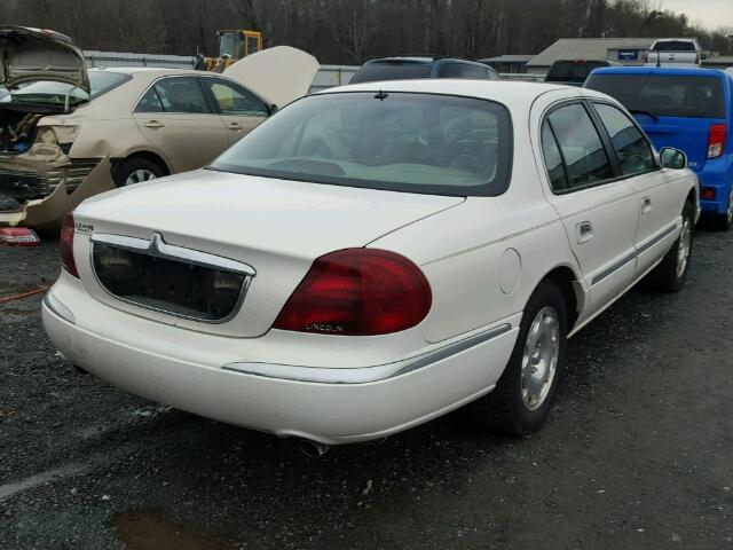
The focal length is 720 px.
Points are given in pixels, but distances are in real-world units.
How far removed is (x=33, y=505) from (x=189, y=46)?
7580 centimetres

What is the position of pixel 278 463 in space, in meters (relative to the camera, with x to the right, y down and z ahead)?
(-0.37, 0.79, 3.04)

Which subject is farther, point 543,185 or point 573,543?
point 543,185

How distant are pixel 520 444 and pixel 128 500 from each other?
1.67 m

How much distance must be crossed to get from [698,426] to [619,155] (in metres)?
1.59

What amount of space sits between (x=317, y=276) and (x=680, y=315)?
145 inches

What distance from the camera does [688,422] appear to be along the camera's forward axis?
3.50m

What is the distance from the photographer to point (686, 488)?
291cm

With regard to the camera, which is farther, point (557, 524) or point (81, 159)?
point (81, 159)

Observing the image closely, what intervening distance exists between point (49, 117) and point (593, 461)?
5463 mm

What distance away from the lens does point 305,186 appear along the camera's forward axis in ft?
9.97

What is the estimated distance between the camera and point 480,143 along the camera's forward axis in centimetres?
319

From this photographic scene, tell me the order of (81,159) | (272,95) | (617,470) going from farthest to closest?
(272,95) → (81,159) → (617,470)

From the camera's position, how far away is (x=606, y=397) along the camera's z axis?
3754 millimetres

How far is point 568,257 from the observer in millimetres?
3279

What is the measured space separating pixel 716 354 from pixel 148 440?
3.33 m

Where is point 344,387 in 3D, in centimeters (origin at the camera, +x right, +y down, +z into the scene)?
(-7, 36, 228)

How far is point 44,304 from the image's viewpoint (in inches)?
119

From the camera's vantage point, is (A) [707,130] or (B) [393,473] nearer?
(B) [393,473]

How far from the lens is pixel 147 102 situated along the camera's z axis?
7125 millimetres

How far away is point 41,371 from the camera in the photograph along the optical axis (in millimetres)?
3846

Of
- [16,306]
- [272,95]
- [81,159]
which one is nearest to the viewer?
[16,306]

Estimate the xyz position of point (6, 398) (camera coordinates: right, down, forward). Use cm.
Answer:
(-177, 60, 354)
